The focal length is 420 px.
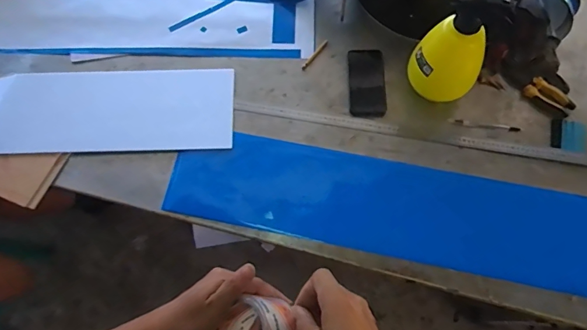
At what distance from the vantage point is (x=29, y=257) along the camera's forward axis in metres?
1.465

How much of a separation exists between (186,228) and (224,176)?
704 millimetres

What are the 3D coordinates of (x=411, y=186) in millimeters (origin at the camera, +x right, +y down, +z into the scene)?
(251, 45, 893)

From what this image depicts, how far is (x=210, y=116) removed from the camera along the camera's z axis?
118.1 centimetres

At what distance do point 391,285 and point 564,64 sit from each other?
2.927 feet

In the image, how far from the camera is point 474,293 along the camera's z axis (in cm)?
79.1

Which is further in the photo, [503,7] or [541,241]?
[541,241]

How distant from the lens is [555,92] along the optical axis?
2.983 ft

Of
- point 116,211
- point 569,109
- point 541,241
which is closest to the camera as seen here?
point 541,241

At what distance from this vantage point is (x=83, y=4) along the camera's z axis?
1.032m

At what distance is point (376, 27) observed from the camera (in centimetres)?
100.8

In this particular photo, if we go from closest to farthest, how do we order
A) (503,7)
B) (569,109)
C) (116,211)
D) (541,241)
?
(503,7)
(541,241)
(569,109)
(116,211)

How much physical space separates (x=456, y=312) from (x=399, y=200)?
755 mm

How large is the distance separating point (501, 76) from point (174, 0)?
0.787 m

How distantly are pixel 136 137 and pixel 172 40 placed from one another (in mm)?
327

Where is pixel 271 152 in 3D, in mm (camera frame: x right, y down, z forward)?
(-48, -27, 916)

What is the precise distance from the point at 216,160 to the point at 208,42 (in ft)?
0.948

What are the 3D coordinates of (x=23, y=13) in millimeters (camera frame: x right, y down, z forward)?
(-654, -366, 1019)

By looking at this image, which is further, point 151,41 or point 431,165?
point 151,41

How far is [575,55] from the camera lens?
3.140 ft

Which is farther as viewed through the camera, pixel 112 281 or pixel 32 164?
pixel 112 281

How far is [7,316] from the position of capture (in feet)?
4.806

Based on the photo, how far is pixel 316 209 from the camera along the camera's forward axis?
94.2cm
